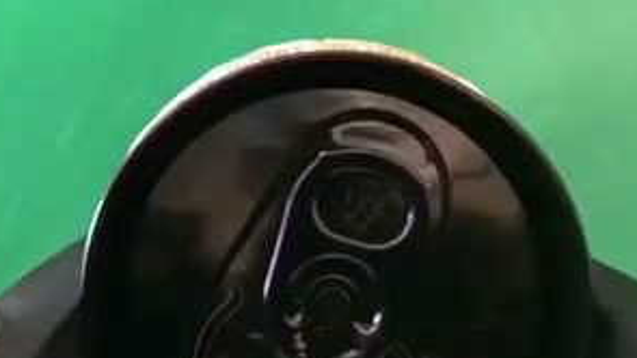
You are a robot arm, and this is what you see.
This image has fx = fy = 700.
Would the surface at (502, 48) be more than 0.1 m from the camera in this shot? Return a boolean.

True

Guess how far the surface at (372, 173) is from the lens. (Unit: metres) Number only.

0.078

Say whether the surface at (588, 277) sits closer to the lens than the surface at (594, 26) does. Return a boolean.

True

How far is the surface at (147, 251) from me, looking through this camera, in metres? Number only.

0.080

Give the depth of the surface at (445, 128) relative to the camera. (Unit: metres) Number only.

0.078

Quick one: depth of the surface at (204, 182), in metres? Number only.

0.079

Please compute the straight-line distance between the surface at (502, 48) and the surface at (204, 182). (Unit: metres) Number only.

0.181

